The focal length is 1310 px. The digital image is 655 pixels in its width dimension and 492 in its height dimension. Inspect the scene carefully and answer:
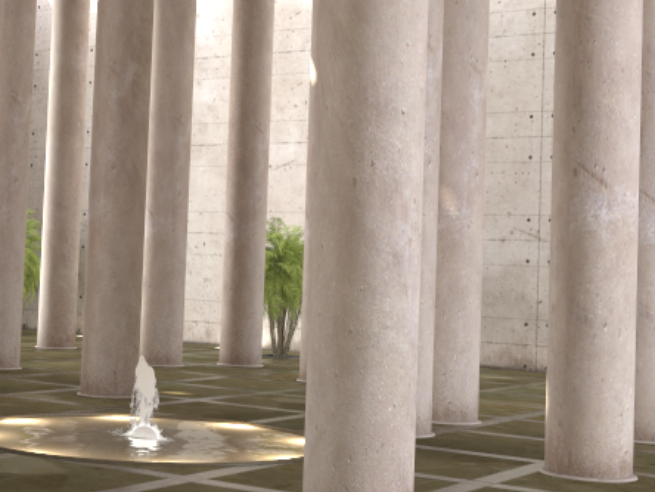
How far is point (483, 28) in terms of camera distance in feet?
55.4

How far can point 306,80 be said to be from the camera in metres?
29.9

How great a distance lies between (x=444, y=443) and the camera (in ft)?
48.1

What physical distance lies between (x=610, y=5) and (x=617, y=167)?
153 cm

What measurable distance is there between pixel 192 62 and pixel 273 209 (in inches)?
271

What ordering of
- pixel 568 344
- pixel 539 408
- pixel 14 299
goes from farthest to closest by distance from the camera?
pixel 14 299
pixel 539 408
pixel 568 344

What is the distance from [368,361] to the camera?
9.36 metres

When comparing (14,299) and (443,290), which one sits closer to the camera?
(443,290)

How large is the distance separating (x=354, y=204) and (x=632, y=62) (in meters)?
4.48

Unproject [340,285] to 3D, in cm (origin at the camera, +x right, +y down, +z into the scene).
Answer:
(8, 28, 941)

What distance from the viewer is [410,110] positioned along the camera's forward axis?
9.51 m

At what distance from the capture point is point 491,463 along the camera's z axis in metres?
13.3

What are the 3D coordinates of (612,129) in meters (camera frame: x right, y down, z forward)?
(2.64, -1.10, 12.62)

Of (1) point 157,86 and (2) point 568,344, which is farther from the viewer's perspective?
(1) point 157,86

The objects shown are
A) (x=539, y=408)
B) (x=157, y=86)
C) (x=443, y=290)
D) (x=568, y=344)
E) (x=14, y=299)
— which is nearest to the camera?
(x=568, y=344)

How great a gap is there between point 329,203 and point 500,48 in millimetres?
18978

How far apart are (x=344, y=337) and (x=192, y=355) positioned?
17923 millimetres

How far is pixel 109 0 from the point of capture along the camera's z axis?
17.7 metres

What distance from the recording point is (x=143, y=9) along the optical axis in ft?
58.4

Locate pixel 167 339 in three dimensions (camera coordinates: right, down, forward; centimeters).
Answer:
(-289, 168, 2358)

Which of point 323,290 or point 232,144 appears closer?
point 323,290

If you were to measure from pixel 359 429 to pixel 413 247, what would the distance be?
1.35m

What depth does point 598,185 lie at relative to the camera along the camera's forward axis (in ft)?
41.3
